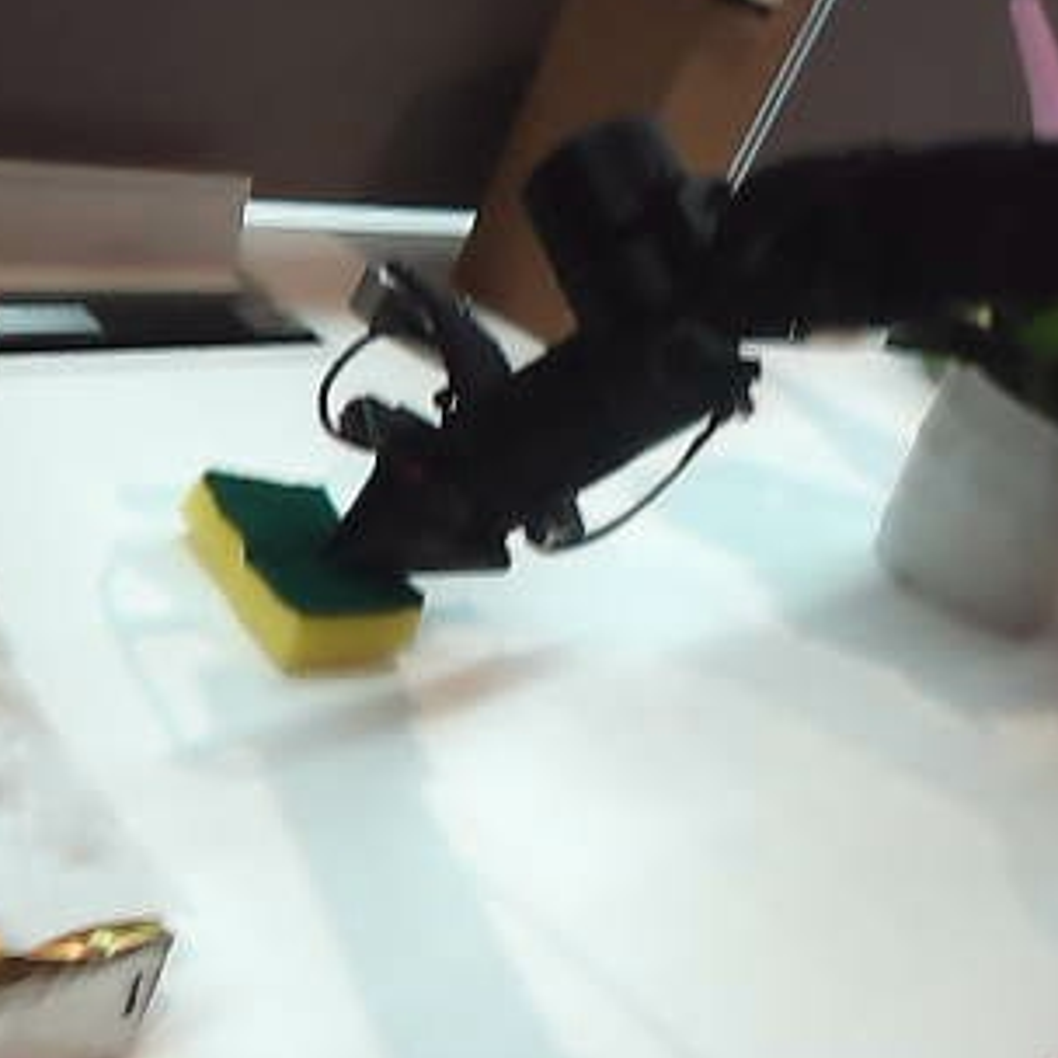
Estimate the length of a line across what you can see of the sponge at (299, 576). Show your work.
Real size ≈ 11.8 cm
Edge pixels: (204, 474), (384, 667)
Size in pixels = sqrt((384 - 204)^2 + (667 - 474)^2) = 264 px
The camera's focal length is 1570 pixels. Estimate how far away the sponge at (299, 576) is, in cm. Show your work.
Depth = focal length * real size / size in pixels = 1570 * 11.8 / 264 = 70.2 cm
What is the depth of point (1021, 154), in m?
0.484
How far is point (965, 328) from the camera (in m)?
0.888
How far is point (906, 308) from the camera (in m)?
0.522
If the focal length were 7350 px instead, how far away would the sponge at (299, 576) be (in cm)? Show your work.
Depth = focal length * real size / size in pixels = 7350 * 11.8 / 264 = 328.5 cm
